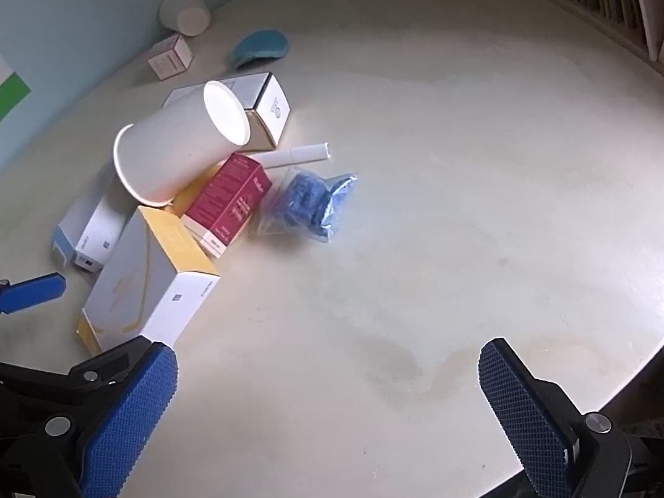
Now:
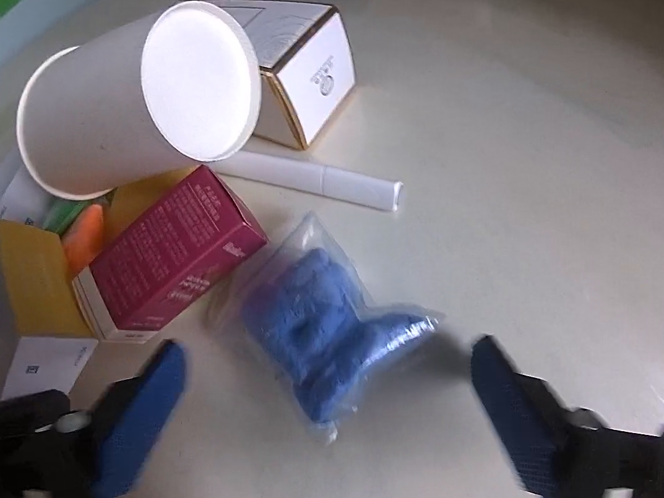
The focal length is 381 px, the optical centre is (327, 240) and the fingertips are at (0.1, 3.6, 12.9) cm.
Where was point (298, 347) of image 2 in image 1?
[304, 207]
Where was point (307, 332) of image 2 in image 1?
[307, 198]
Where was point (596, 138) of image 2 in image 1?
[433, 90]
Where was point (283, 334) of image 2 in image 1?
[296, 204]
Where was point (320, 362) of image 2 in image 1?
[315, 207]
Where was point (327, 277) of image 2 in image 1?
[308, 177]
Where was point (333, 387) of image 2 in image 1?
[324, 212]
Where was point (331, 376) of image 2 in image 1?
[321, 208]
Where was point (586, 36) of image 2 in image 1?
[421, 37]
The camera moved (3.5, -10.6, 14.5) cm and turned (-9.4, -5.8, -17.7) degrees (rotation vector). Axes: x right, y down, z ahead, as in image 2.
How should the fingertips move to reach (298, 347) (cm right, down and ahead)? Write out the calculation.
Match in image 1: (304, 207)
Lens distortion: small
Corrected for the turn = (304, 207) rotated by (9.4, 5.8, 17.7) degrees = (363, 144)
Disparity in y = 144 − 347 = -203 px
Pixels from centre = 144 − 240 = -96 px
Depth = (focal length × move down − pixels from centre × move ahead) ÷ disparity = (381 × (-10.6) − (-96) × 14.5) ÷ (-203) = (-4038.6 − (-1392)) ÷ (-203) = -2646.6 ÷ (-203) = 13.0 cm
Right of the camera = (x − centre x) × depth ÷ focal length = (298 − 327) × 13.0 ÷ 381 = -1.0 cm
Down from the camera = (y − centre y) × depth ÷ focal length = (347 − 240) × 13.0 ÷ 381 = 3.7 cm
Offset = (right, down, depth) − fingertips = (-1.0, 3.7, 13.0) − (0.1, 3.6, 12.9) = (-1.1, 0.1, 0.1) cm
If I closed now, would that point be between the fingertips? yes
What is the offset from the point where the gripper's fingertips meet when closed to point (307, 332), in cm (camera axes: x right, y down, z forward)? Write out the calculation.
Match in image 1: (307, 198)
Lens distortion: small
Corrected for the turn = (307, 198) rotated by (9.4, 5.8, 17.7) degrees = (369, 136)
Disparity in y = 136 − 332 = -196 px
Pixels from centre = 136 − 240 = -104 px
Depth = (focal length × move down − pixels from centre × move ahead) ÷ disparity = (381 × (-10.6) − (-104) × 14.5) ÷ (-196) = (-4038.6 − (-1508)) ÷ (-196) = -2530.6 ÷ (-196) = 12.9 cm
Right of the camera = (x − centre x) × depth ÷ focal length = (307 − 327) × 12.9 ÷ 381 = -0.7 cm
Down from the camera = (y − centre y) × depth ÷ focal length = (332 − 240) × 12.9 ÷ 381 = 3.1 cm
Offset = (right, down, depth) − fingertips = (-0.7, 3.1, 12.9) − (0.1, 3.6, 12.9) = (-0.8, -0.5, 0.0) cm
If I closed now, would that point be between the fingertips? yes
